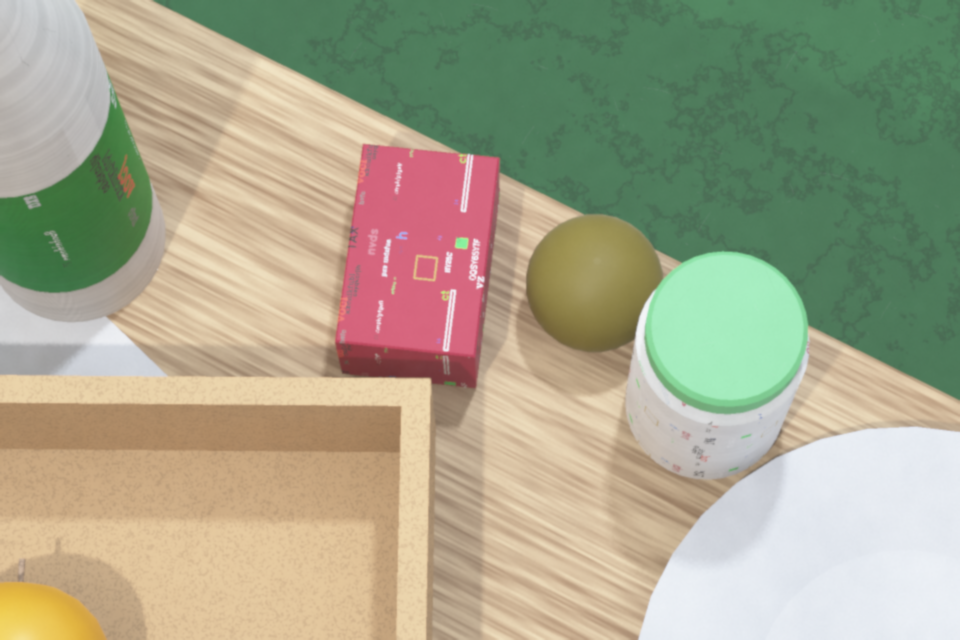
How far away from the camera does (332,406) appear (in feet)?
2.992

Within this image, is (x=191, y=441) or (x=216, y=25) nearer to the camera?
(x=191, y=441)

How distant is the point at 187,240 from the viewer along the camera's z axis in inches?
39.80

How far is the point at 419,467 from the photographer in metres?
0.903

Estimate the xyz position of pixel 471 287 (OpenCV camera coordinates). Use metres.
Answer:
(-0.003, -0.013, 0.954)

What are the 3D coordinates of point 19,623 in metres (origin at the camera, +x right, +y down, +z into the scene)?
(-0.173, 0.114, 0.887)

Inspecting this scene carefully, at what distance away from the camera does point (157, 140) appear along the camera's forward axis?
3.362 ft

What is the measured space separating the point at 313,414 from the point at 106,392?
0.263 ft

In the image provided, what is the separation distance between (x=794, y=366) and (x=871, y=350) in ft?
3.086

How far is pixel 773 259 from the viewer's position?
1823 mm

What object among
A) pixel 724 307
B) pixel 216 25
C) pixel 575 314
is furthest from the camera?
pixel 216 25

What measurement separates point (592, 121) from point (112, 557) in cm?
95.7

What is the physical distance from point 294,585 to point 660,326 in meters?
0.195

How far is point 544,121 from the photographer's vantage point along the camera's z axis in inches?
73.20

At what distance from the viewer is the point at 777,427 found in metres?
0.937

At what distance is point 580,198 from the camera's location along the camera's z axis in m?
1.839

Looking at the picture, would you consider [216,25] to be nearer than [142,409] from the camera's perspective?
No
